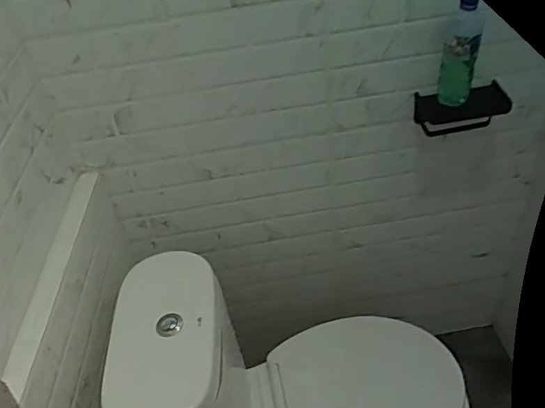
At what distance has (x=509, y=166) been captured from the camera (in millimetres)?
1243

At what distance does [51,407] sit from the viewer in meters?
0.846

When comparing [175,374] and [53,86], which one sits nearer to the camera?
[175,374]

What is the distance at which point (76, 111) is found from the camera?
40.98 inches

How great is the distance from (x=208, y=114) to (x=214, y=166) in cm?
13.1

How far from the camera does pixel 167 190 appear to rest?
3.900 ft

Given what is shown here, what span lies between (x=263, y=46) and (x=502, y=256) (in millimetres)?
883

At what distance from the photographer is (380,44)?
3.320ft

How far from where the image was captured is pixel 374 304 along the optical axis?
1506 mm

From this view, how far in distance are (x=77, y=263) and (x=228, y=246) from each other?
17.24 inches

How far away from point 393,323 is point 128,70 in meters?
0.821

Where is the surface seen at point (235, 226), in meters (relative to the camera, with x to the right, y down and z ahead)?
(-0.088, 0.053, 1.281)

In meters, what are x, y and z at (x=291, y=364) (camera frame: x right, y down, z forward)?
(0.041, 0.359, 1.195)

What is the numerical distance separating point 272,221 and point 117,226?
14.28 inches

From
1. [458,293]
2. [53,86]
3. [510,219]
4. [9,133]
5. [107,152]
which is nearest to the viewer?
[9,133]

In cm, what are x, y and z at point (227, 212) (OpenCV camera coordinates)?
(-10.6, 2.0, 125.2)

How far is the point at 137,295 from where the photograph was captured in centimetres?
94.3

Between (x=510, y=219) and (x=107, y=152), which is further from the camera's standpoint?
(x=510, y=219)

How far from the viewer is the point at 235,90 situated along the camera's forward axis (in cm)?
105.2

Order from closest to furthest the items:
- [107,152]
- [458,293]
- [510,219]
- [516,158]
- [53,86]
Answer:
[53,86] < [107,152] < [516,158] < [510,219] < [458,293]

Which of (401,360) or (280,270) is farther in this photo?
(280,270)

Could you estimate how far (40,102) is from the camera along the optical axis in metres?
1.016

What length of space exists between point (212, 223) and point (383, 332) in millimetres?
480
